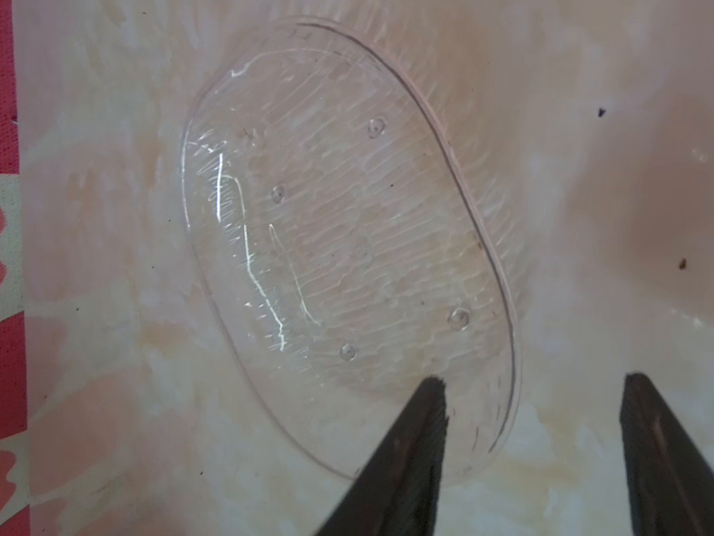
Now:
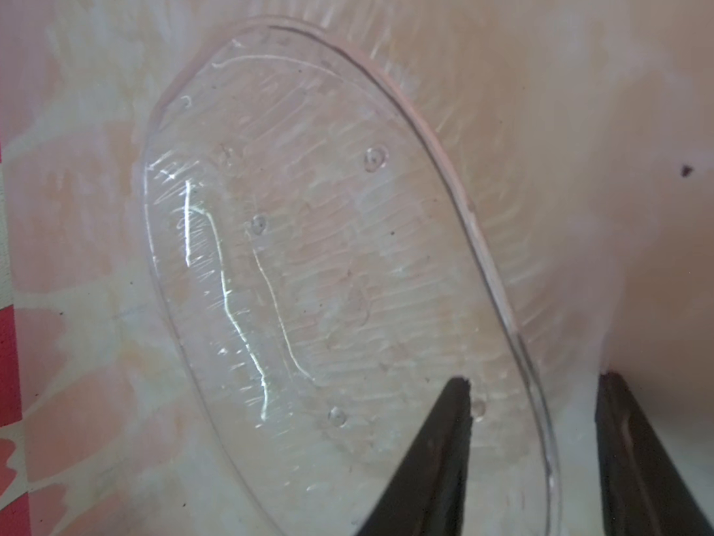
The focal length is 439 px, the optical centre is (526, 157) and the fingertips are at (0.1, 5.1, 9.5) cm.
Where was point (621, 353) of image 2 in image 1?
[565, 254]
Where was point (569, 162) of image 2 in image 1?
[523, 115]
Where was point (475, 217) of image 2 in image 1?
[459, 164]
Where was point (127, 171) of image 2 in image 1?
[153, 164]
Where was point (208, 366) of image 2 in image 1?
[235, 318]
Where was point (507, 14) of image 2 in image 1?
[475, 9]
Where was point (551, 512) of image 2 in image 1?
[515, 386]
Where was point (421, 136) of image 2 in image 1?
[419, 103]
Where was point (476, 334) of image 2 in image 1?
[460, 259]
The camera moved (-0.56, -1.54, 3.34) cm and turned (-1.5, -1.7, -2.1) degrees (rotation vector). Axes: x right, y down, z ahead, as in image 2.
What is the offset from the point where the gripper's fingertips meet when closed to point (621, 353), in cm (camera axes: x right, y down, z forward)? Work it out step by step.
In image 1: (565, 254)
Lens distortion: small
With the camera's turn undone = (565, 254) rotated by (1.5, 1.7, 2.1) degrees = (575, 244)
Parallax in y = 244 − 353 = -109 px
Pixels from centre = 244 − 157 = 87 px
Depth = (focal length × move down − pixels from centre × move ahead) ÷ parallax = (439 × (-1.54) − 87 × 3.34) ÷ (-109) = (-676.06 − 290.58) ÷ (-109) = -966.64 ÷ (-109) = 8.9 cm
Right of the camera ≈ 1.9 cm
Down from the camera ≈ 3.7 cm
From the fingertips = (right, down, depth) − fingertips = (1.9, 3.7, 8.9) − (0.1, 5.1, 9.5) = (1.8, -1.4, -0.6) cm
Would closing now pinch that exact spot? maybe
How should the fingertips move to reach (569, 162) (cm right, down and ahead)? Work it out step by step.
In image 1: (523, 115)
Lens distortion: small
With the camera's turn undone = (523, 115) rotated by (1.5, 1.7, 2.1) degrees = (538, 104)
Parallax in y = 104 − 162 = -58 px
Pixels from centre = 104 − 157 = -53 px
Depth = (focal length × move down − pixels from centre × move ahead) ÷ parallax = (439 × (-1.54) − (-53) × 3.34) ÷ (-58) = (-676.06 − (-177.02)) ÷ (-58) = -499.04 ÷ (-58) = 8.6 cm
Right of the camera = (x − centre x) × depth ÷ focal length = (569 − 526) × 8.6 ÷ 439 = 0.8 cm
Down from the camera = (y − centre y) × depth ÷ focal length = (162 − 157) × 8.6 ÷ 439 = 0.1 cm
From the fingertips = (right, down, depth) − fingertips = (0.8, 0.1, 8.6) − (0.1, 5.1, 9.5) = (0.7, -5.0, -0.9) cm
Would closing now pinch that exact spot? no
